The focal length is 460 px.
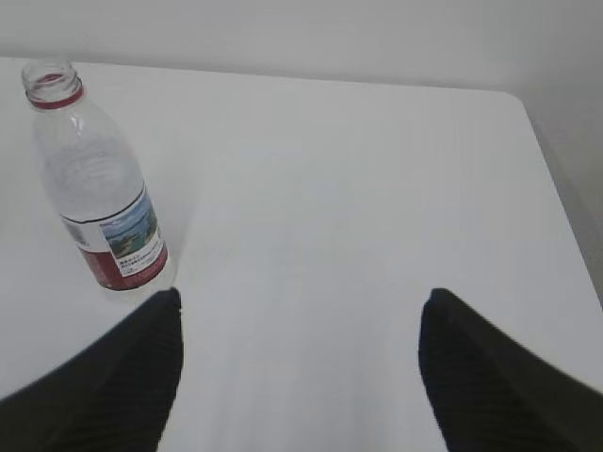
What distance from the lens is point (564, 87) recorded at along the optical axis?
2.114 feet

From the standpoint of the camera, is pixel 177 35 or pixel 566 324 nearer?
pixel 566 324

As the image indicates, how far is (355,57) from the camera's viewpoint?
65.5cm

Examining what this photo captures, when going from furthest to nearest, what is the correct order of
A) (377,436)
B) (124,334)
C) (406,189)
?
(406,189) > (377,436) > (124,334)

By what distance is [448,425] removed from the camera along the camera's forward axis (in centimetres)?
10.0

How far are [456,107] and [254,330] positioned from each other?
16.29 inches

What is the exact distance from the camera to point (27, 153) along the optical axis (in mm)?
543

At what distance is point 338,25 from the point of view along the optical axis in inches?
24.45

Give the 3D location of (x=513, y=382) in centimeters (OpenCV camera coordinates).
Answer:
(3.4, 2.8, 7.6)

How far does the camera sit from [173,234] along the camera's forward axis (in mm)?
473

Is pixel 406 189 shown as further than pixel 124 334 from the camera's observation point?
Yes

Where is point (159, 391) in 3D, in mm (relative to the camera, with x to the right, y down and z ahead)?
(-31, 39, 99)

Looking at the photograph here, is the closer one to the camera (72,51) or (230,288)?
(230,288)

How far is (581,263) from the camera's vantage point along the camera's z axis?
1.514 feet

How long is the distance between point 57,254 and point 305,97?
361 millimetres

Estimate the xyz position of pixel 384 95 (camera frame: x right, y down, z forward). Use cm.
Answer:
(11.3, -15.7, 64.3)

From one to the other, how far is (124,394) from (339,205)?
429mm

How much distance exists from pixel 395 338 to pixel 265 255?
0.478 feet

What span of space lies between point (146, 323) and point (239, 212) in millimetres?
401

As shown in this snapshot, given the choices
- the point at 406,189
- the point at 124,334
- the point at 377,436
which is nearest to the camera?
the point at 124,334

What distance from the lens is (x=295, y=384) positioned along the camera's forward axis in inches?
14.68

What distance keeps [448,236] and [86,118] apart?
13.87 inches

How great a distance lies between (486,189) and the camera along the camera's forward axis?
52.6 cm
